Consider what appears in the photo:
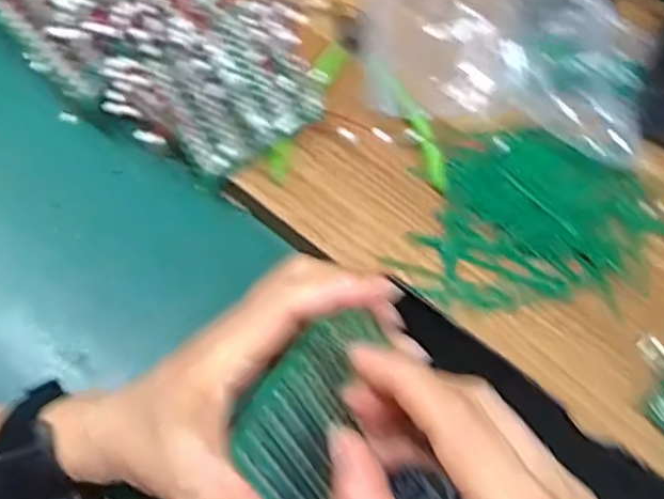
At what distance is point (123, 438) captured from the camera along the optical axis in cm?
29.9

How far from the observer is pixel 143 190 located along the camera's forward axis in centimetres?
45.0

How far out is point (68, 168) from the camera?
1.473ft

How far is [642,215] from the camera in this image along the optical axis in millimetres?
446

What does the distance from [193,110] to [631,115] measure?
0.285 m

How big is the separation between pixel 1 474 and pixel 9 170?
0.205m

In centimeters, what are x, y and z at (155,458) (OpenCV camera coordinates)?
(-7.1, 8.2, 28.8)

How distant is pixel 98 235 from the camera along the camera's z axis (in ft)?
1.444

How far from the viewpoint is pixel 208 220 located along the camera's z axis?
446mm

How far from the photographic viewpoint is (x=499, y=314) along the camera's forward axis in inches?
16.24

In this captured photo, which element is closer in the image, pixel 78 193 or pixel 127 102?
pixel 127 102

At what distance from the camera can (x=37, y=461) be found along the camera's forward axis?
31.8cm

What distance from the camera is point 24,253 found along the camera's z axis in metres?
0.428

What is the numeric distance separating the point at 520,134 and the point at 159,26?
23.2 cm

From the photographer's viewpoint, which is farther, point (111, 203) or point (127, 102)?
point (111, 203)

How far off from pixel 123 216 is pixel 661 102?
358 millimetres

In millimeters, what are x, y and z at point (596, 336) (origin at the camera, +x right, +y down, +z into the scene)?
(149, 47, 410)

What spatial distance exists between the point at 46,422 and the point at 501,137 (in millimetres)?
306

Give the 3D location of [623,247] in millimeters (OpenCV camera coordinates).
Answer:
(177, -3, 438)

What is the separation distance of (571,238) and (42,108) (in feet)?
1.136
